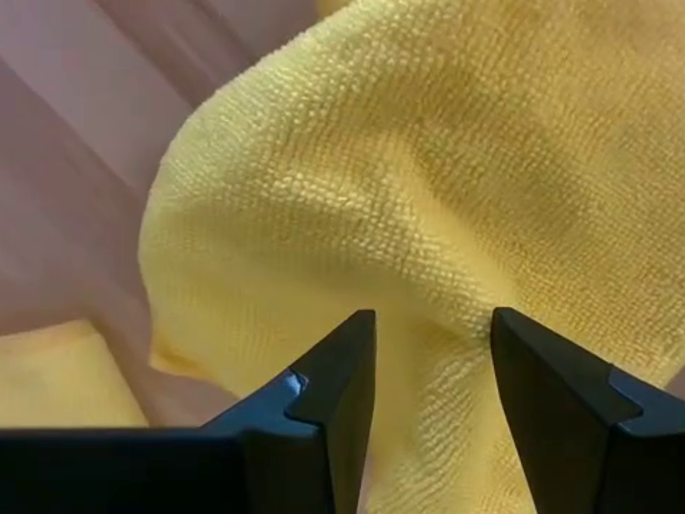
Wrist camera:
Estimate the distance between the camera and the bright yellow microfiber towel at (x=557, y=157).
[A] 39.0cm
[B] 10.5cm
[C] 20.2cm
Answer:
B
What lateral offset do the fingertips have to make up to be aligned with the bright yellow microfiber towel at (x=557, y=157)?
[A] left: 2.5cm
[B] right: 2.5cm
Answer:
B
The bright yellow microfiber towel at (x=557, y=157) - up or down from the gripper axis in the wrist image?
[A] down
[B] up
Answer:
B
